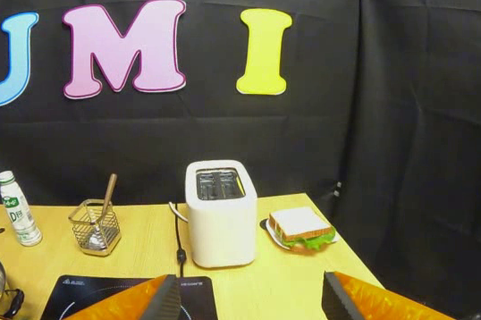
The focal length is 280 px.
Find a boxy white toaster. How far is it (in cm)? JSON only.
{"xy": [217, 181], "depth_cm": 58.1}
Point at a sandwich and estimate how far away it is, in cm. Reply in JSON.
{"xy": [301, 231], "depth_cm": 56.3}
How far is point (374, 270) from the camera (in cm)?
99.0
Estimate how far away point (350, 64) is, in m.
0.979
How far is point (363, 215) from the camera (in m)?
1.037
